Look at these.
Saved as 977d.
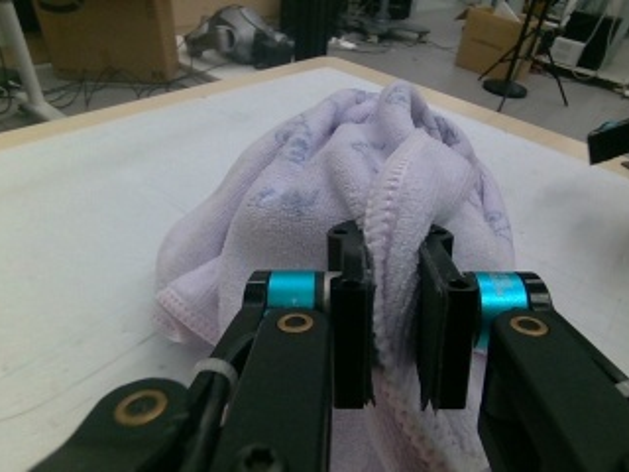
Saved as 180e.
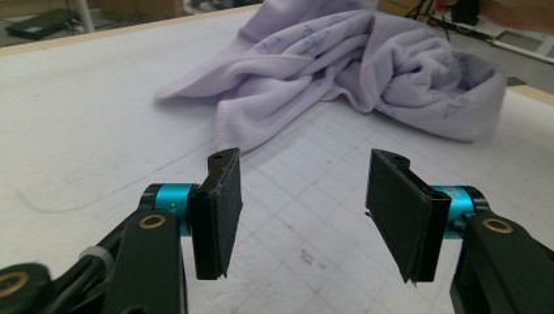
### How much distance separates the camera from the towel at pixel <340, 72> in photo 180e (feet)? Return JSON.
{"answer_ft": 1.0}

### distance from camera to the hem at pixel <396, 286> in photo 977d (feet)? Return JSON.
{"answer_ft": 0.3}

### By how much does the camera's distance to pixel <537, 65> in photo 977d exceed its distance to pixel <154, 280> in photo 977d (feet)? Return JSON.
{"answer_ft": 8.6}

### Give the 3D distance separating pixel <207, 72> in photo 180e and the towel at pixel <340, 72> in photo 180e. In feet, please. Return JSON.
{"answer_ft": 0.5}

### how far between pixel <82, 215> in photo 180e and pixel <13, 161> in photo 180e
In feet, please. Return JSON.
{"answer_ft": 0.2}

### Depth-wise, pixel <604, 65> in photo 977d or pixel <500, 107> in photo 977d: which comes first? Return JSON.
{"answer": "pixel <500, 107> in photo 977d"}

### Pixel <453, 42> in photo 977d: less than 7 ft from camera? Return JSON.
{"answer": false}

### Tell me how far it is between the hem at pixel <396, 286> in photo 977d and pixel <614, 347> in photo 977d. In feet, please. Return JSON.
{"answer_ft": 0.7}

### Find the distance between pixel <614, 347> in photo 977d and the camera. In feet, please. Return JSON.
{"answer_ft": 0.7}

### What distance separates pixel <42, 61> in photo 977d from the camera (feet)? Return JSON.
{"answer_ft": 6.9}

